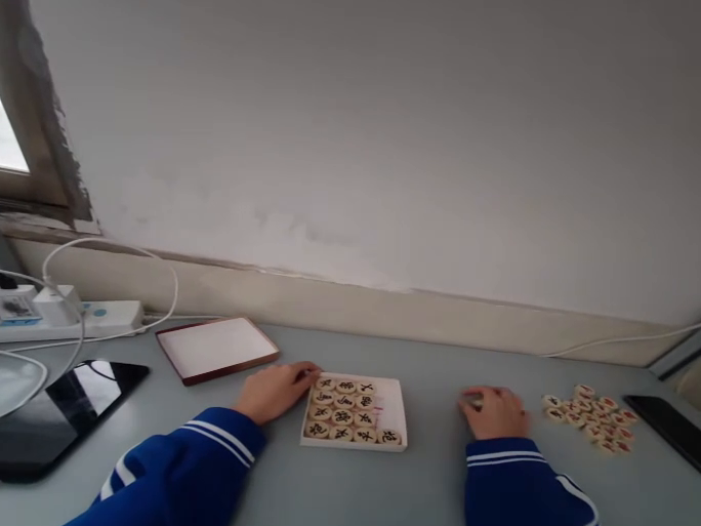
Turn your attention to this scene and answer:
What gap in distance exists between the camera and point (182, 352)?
0.427 m

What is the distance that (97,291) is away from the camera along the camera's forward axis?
0.551m

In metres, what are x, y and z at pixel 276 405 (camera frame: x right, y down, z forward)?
(-0.080, 0.200, 0.322)

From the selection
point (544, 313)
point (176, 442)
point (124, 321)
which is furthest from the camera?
point (544, 313)

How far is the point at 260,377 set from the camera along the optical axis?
1.179ft

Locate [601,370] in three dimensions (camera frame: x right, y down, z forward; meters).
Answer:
(0.513, 0.286, 0.579)

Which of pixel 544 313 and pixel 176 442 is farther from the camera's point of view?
pixel 544 313

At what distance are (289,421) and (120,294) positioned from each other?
0.400 meters

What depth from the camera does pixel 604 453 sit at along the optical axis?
13.54 inches

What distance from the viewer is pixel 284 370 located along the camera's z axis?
36.6 centimetres

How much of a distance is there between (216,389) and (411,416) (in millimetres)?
254

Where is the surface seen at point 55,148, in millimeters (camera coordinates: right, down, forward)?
(-330, -164, 428)

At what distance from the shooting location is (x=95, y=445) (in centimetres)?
28.8

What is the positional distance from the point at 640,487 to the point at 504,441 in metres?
0.205

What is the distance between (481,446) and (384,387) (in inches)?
5.76

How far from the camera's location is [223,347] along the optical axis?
43.8 centimetres

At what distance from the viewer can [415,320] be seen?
20.39 inches

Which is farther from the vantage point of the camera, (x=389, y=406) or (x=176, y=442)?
(x=389, y=406)

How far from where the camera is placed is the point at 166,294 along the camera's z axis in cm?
52.2

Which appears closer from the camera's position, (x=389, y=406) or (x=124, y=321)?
(x=389, y=406)

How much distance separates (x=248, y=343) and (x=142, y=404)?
14.7 cm

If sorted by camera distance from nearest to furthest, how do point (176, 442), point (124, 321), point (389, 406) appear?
point (176, 442), point (389, 406), point (124, 321)

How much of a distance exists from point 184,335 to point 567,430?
0.565m
